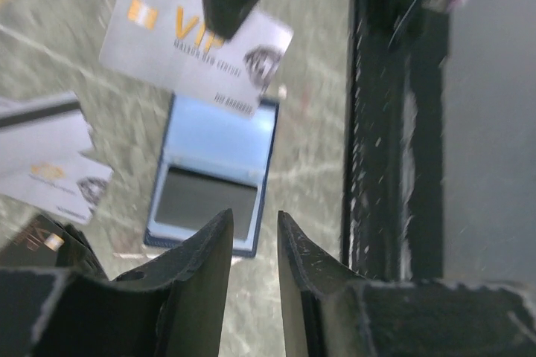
Operator: If the photo were cut along a vertical line running between the silver-white rectangular card @ (x=160, y=47) and the white card @ (x=61, y=185), which piece would hold the white card @ (x=61, y=185), the right or left one?
Robot: left
Operator: Rotate this picture by 180°. Which side is the silver-white rectangular card @ (x=160, y=47) on relative to the white card @ (x=61, y=185), right or left?
Robot: left
Operator: Suppose someone stood far beyond both objects, looking straight back toward the camera. Which would be farther from them, the silver-white rectangular card @ (x=160, y=47) or the white card @ (x=61, y=185)?
Robot: the silver-white rectangular card
Operator: With focus locked on the silver-white rectangular card @ (x=160, y=47), does the white card @ (x=61, y=185) sit in front of the focus or behind the focus?
Robot: behind the focus
